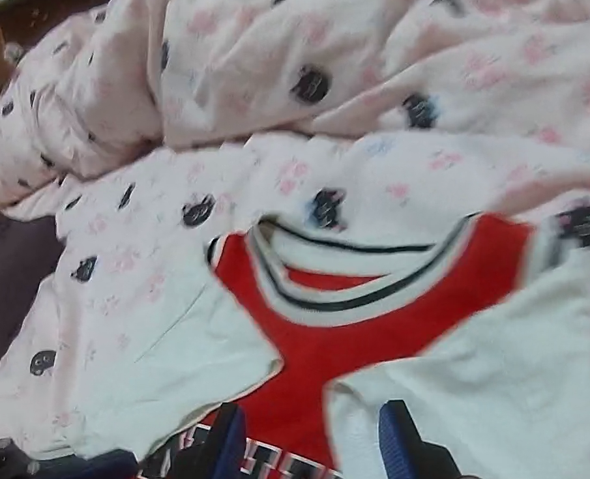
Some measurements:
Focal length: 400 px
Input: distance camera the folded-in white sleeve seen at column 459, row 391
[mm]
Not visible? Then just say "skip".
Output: Around 142 mm.
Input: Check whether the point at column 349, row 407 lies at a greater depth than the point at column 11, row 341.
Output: Nope.
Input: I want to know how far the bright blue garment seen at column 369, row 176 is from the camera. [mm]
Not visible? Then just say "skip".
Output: skip
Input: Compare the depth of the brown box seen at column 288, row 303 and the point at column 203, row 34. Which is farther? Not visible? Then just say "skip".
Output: skip
